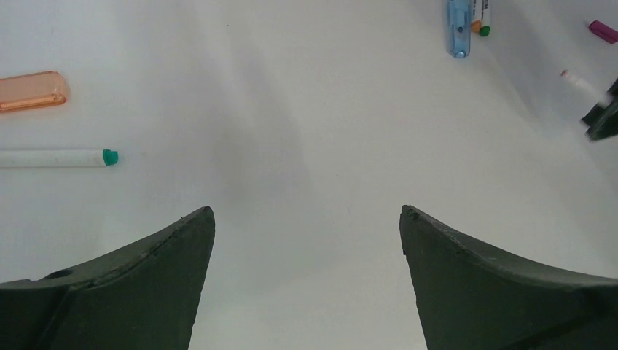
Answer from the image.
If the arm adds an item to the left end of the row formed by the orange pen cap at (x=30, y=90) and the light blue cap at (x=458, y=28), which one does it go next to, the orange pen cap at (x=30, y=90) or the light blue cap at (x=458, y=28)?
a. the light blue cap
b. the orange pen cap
b
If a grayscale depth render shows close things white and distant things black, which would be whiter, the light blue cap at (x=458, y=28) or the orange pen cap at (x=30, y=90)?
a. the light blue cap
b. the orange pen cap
b
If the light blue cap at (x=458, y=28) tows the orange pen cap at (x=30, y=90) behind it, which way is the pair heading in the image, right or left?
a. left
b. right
b
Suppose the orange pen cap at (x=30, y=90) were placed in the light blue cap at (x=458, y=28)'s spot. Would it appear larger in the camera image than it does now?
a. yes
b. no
b
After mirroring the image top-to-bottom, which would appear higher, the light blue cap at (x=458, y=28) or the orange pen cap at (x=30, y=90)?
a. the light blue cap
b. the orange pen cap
b
